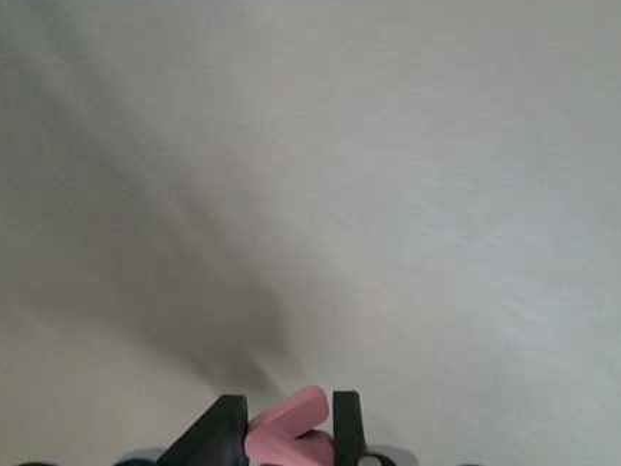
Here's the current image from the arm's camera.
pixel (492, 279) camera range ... 19 cm
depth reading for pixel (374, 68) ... 17 cm
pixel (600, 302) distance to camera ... 19 cm
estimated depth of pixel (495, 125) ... 18 cm
